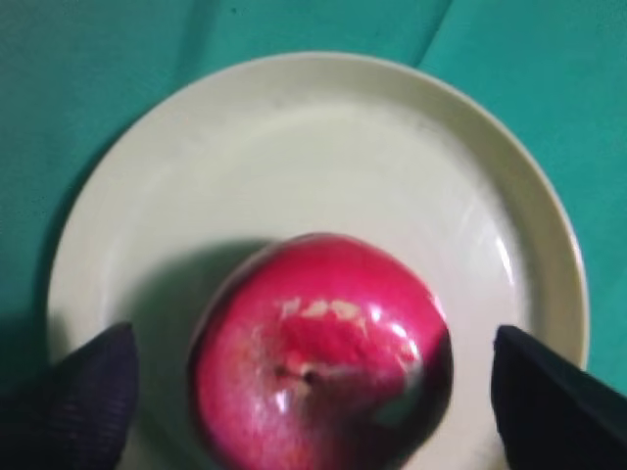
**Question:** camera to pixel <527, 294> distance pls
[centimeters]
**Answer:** 18.5cm

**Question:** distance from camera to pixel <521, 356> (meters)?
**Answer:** 0.104m

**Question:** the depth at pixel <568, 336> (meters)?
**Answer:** 0.180m

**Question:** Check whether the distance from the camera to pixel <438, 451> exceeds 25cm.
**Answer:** no

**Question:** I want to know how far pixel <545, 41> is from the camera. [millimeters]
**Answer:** 193mm

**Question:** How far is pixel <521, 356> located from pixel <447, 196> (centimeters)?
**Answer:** 9.2cm

